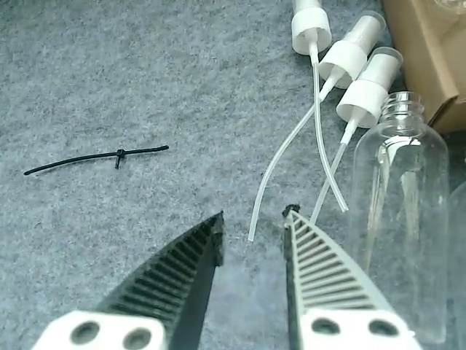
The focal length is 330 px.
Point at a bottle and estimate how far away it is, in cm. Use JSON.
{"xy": [398, 208], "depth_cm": 17.4}
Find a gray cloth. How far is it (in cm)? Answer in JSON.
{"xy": [204, 78], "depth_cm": 22.6}
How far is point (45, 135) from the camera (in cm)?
24.7
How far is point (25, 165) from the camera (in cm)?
24.5
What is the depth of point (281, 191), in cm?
19.1
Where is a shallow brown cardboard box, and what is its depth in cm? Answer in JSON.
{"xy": [427, 33], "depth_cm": 15.2}
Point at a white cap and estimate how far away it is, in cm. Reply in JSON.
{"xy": [309, 17], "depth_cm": 19.5}
